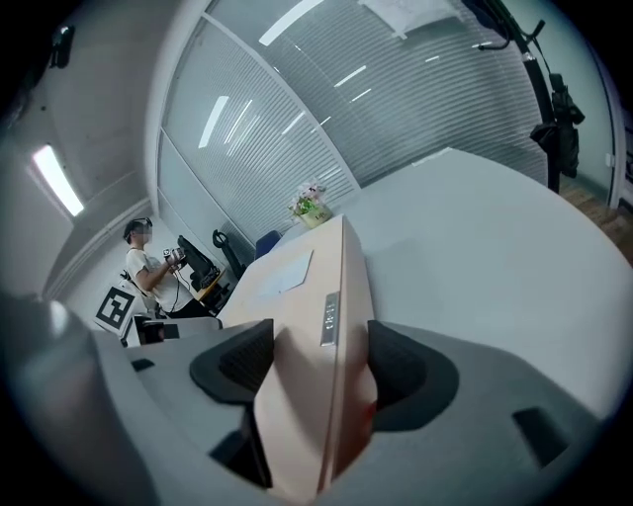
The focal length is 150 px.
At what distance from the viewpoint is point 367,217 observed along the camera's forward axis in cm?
40.2

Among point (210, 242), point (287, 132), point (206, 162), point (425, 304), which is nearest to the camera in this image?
point (425, 304)

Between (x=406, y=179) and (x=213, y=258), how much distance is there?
2501mm

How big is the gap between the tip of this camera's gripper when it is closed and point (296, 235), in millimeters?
662

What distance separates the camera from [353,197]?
2.200ft

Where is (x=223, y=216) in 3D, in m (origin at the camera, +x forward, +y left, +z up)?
(1.260, 0.902, 0.297)

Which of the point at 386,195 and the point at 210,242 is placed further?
the point at 210,242

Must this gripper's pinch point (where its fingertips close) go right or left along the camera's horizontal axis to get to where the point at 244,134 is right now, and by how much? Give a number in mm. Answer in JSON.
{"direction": "left", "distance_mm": 423}

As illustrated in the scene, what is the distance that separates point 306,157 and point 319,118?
0.673ft

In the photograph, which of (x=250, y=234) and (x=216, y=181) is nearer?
(x=216, y=181)

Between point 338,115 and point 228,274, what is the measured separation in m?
2.26

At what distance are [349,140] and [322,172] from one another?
205 mm

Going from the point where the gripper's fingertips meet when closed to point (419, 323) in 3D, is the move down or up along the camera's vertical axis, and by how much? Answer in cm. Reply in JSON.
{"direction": "down", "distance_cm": 2.8}

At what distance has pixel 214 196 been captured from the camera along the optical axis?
1125mm

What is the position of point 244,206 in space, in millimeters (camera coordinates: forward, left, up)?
(1069, 570, 328)

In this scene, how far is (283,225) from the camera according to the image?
105.8 centimetres

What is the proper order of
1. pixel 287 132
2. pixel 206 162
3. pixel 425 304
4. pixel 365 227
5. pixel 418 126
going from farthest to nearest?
pixel 206 162 > pixel 287 132 > pixel 418 126 > pixel 365 227 > pixel 425 304

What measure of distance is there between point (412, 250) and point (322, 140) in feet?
2.10

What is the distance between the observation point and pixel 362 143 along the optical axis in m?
0.57

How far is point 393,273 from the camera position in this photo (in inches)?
8.17

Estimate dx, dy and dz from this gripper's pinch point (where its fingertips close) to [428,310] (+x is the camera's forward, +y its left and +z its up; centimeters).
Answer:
(2.8, -12.9, -1.6)

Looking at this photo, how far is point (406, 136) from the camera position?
482 mm

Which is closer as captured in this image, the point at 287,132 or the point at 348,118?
the point at 348,118

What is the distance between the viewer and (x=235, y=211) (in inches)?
45.38

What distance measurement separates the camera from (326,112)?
20.64 inches

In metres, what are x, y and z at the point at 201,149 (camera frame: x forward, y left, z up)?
(0.849, 0.904, 0.764)

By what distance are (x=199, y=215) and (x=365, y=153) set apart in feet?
5.87
